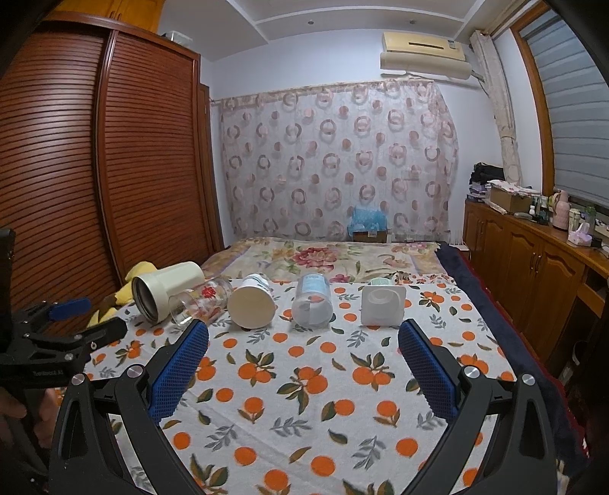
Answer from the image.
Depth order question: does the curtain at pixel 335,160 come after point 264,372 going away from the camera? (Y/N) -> Y
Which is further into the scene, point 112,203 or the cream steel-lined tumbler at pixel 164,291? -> Point 112,203
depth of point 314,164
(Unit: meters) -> Approximately 2.072 m
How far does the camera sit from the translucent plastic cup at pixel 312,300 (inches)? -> Approximately 12.6 in
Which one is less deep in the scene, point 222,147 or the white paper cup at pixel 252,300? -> The white paper cup at pixel 252,300
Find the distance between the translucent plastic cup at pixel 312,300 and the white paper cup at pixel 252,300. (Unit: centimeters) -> Approximately 8.6 cm
